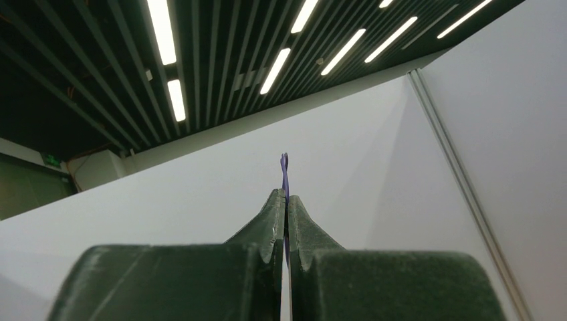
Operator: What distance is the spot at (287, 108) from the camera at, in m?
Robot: 4.72
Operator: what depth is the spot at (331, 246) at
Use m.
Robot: 0.08
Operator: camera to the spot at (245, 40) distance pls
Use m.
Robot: 2.57
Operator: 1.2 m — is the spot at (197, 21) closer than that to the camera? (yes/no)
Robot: No
